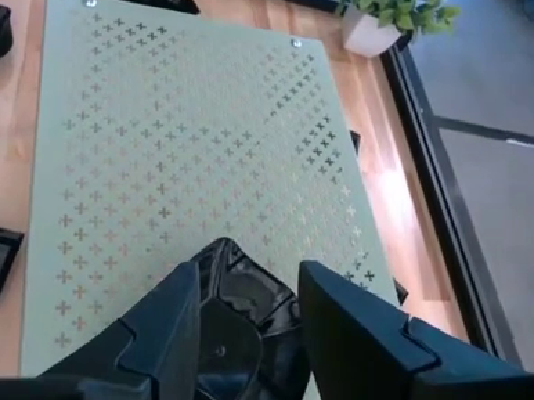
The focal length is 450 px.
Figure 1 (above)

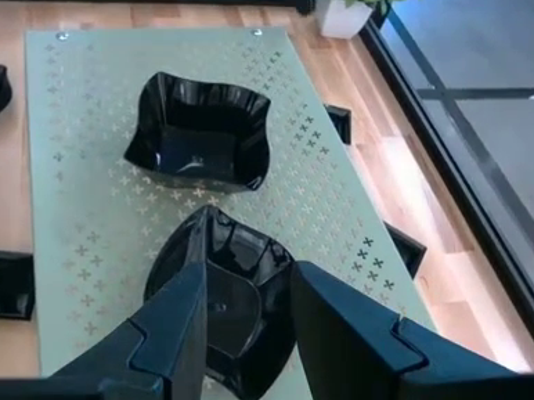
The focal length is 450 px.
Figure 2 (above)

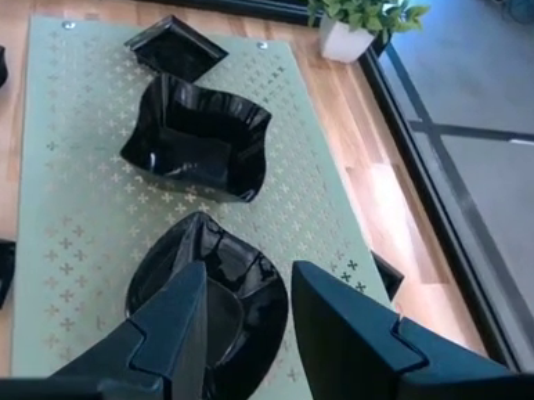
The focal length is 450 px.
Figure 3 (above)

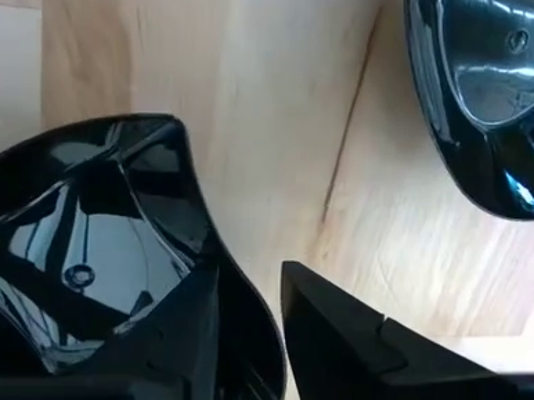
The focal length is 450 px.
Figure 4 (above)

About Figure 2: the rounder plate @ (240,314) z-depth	0.239m.
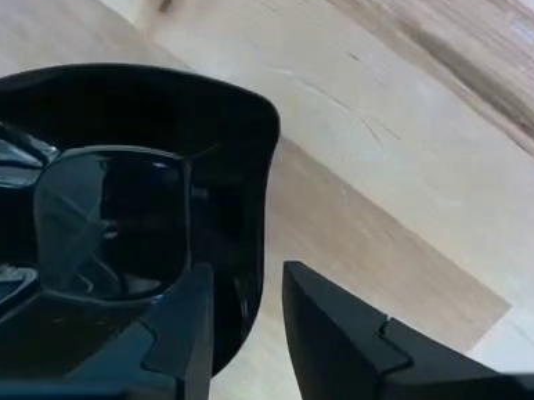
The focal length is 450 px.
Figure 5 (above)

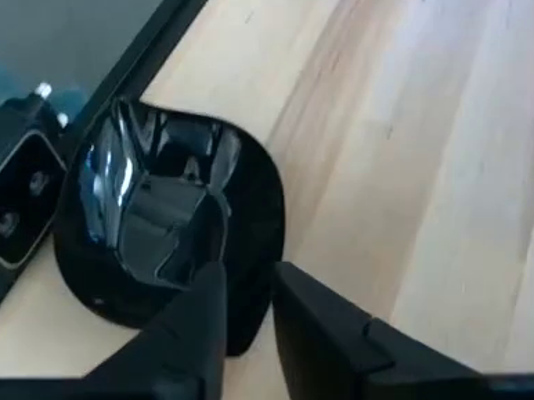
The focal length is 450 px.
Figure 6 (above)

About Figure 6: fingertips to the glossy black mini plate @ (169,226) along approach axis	0.060m.
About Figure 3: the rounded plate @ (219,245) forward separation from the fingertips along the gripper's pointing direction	0.139m.
